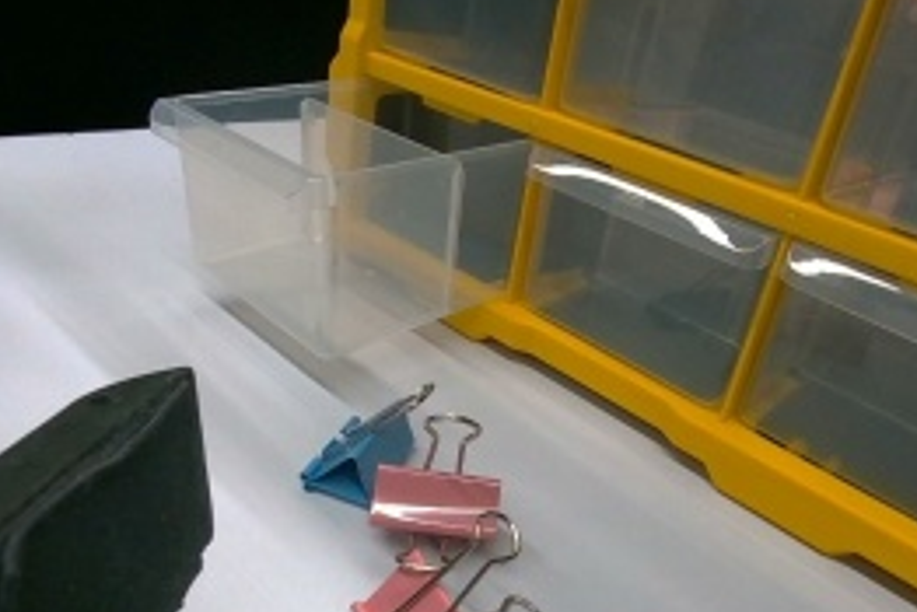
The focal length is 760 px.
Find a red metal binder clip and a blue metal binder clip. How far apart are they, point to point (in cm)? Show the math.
Red metal binder clip: at (432, 501), depth ~ 25.0 cm
Blue metal binder clip: at (372, 442), depth ~ 27.2 cm
Offset in the image plane ~ 2.9 cm
Depth offset = 27.2 - 25.0 = 2.2 cm
Straight-line distance = sqrt(offset in the image plane**2 + depth offset**2) = sqrt(2.9**2 + 2.2**2) = 3.6 cm
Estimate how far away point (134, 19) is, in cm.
63.8
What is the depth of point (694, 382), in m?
0.320
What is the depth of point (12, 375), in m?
0.303
